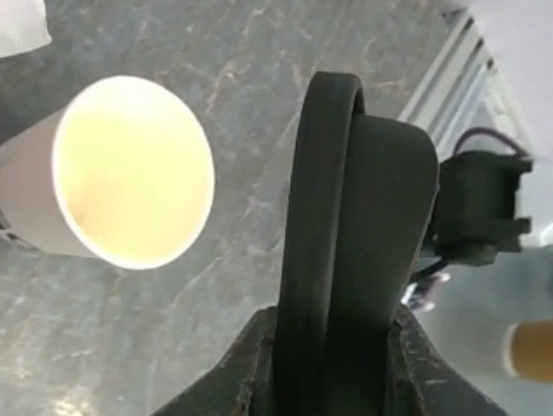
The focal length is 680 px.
### Which of the two, pixel (2, 364) or pixel (298, 336), is further from the camera?
Pixel (2, 364).

### which one is more distant pixel (54, 394) or pixel (359, 300)
Pixel (54, 394).

### So how far away from us is pixel (277, 100) in this picture?
553 mm.

### State how much farther from the camera pixel (284, 126) is than pixel (9, 185).
217 mm.

### Kindly provide the distance between pixel (284, 126) and pixel (298, 336).
449 mm.

